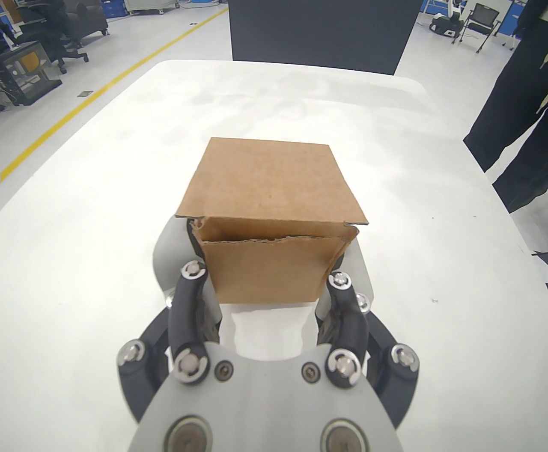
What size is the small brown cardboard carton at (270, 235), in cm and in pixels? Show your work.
Actual size ~ 10.9 cm
Opposite edges: (267, 303), (275, 141)
Size in the image = sqrt((275 - 267)**2 + (303 - 141)**2) = 162 px
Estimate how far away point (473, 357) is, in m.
0.14
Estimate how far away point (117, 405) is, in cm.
12.5
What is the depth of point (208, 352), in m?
0.06
